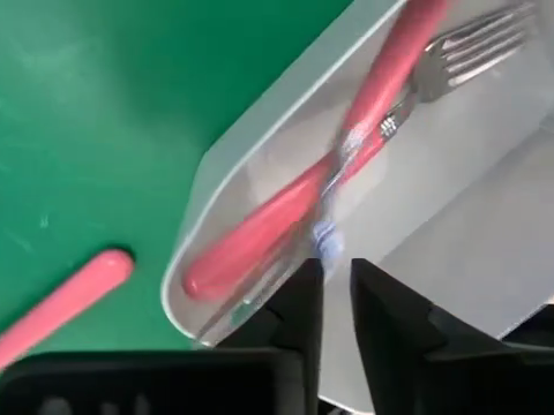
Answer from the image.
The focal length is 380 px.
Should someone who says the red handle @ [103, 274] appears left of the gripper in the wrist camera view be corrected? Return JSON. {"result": "no"}
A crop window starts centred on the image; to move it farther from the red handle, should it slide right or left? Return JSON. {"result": "right"}
